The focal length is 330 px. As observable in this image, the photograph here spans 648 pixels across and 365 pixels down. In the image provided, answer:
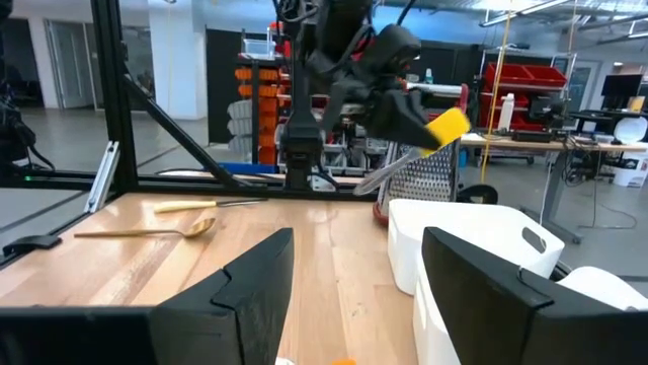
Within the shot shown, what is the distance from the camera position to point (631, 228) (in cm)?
291.9

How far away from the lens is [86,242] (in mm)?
483

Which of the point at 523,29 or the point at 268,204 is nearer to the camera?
the point at 268,204

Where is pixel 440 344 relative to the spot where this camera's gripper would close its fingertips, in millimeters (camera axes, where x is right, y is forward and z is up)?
(76, 134, -100)

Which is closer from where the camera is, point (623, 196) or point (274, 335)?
point (274, 335)

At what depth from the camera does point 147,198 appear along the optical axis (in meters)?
0.665

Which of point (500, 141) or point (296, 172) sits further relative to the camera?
point (500, 141)

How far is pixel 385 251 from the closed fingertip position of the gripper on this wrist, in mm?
425

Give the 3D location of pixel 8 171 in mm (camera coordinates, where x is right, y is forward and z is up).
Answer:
(-638, 658, 27)

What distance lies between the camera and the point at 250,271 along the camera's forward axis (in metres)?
0.073

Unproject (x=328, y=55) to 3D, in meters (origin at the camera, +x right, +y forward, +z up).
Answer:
(0.005, 0.408, 0.161)

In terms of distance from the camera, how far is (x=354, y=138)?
7.824 ft

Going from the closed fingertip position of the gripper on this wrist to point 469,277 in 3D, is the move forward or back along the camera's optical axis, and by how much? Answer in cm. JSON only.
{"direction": "back", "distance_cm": 3.2}

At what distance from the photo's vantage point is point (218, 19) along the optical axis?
4.683 m

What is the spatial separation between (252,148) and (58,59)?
162.38 inches

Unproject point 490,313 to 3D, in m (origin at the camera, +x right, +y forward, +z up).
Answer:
(0.036, 0.070, -0.028)

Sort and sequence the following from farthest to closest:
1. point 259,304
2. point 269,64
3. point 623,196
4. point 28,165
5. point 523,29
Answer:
1. point 523,29
2. point 623,196
3. point 269,64
4. point 28,165
5. point 259,304

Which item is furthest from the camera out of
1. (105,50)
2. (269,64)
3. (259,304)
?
(269,64)

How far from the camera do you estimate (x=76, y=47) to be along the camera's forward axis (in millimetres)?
4798

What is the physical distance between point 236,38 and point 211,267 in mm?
3580

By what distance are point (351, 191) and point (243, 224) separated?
26.0 centimetres

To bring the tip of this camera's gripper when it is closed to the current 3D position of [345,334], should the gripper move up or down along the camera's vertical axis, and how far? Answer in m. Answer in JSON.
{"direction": "down", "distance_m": 0.137}

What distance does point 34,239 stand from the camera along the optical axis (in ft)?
1.537

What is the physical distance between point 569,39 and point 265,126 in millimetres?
4634

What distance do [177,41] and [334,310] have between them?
5.461m

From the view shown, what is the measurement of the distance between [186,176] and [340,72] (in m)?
0.484

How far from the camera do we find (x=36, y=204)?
228.0 centimetres
